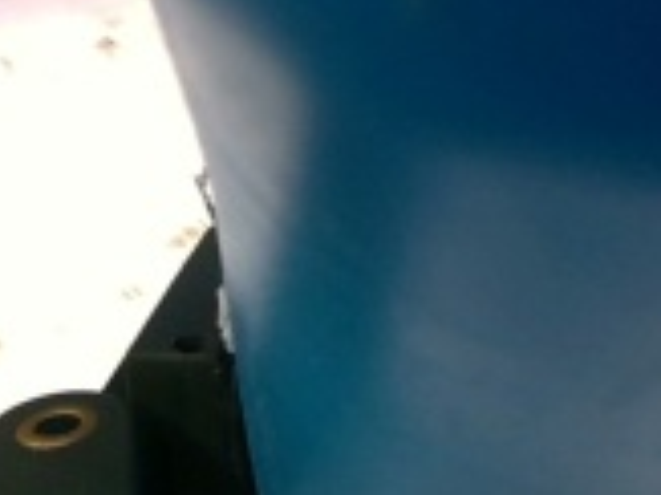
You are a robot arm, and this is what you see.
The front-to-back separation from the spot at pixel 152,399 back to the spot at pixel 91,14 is 311 mm.
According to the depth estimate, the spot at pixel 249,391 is 78 mm from the camera.
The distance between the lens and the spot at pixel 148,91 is 353 mm.
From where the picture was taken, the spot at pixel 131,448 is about 73 mm away.
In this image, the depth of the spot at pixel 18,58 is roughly 380 mm.
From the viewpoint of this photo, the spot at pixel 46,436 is 75 mm away.
